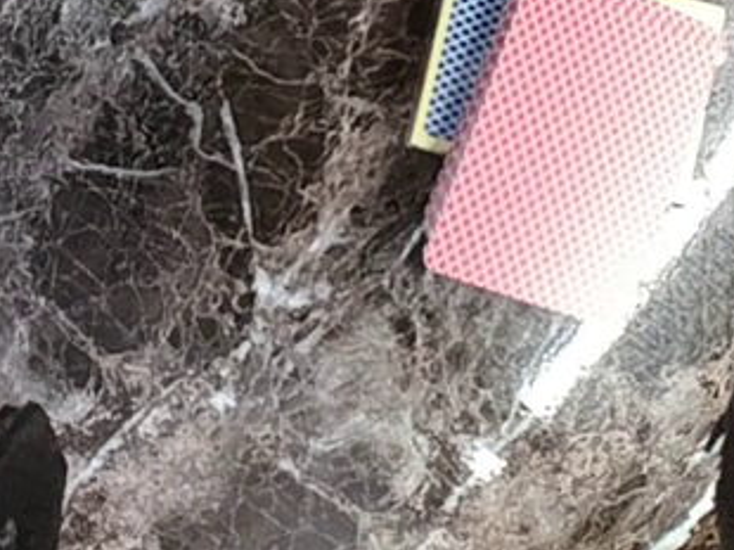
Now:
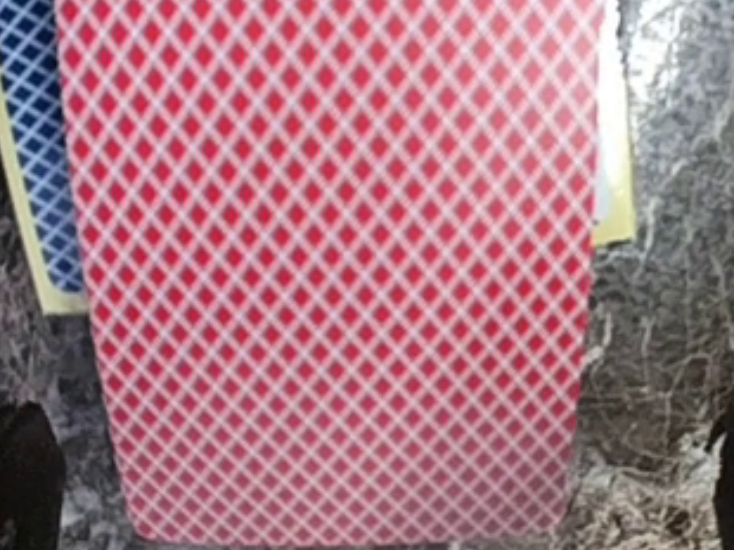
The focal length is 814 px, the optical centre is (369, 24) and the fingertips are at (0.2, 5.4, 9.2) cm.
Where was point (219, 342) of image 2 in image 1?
[508, 187]
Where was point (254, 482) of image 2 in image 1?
[496, 259]
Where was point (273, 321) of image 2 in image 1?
[532, 187]
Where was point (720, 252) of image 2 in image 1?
[711, 256]
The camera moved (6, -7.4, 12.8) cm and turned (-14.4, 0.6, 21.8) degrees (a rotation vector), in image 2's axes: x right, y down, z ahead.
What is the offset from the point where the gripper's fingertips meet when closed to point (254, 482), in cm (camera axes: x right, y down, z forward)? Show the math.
Match in image 1: (496, 259)
Lens distortion: too large to triangulate
Depth by eye ≈ 9.9 cm
Right of the camera ≈ -1.6 cm
Down from the camera ≈ 6.3 cm
Offset = (right, down, depth) - fingertips = (-1.6, 6.3, 9.9) - (0.2, 5.4, 9.2) = (-1.8, 0.9, 0.7) cm
Between the fingers? maybe
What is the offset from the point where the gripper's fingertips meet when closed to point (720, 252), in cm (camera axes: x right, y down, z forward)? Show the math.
Match in image 1: (711, 256)
Lens distortion: large, but it has little effect on this depth
Without the rotation = (711, 256) rotated by (14.4, -0.6, -21.8) degrees = (717, -87)
Parallax in y = -87 - 252 = -339 px
Pixels from centre = -87 - 24 = -111 px
Depth = (focal length × move down - pixels from centre × move ahead) / parallax = (814 × (-7.4) - (-111) × 12.8) / (-339) = (-6023.6 - (-1420.8)) / (-339) = -4602.8 / (-339) = 13.6 cm
Right of the camera ≈ 6.4 cm
Down from the camera ≈ 4.2 cm
Offset = (right, down, depth) - fingertips = (6.4, 4.2, 13.6) - (0.2, 5.4, 9.2) = (6.2, -1.2, 4.4) cm
Between the fingers? no
